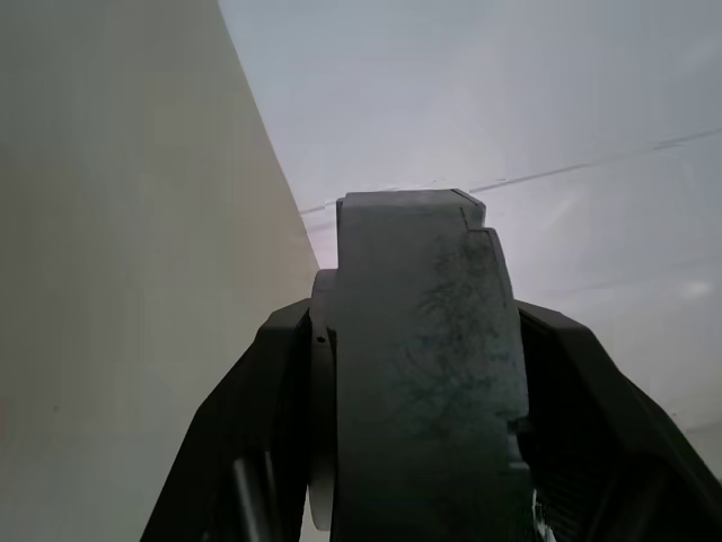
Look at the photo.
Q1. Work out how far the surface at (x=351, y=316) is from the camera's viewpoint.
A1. 7.1 cm.

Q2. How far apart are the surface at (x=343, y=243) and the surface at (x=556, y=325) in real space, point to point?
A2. 3.9 cm.

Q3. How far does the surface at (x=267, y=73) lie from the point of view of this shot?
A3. 60.4 cm.

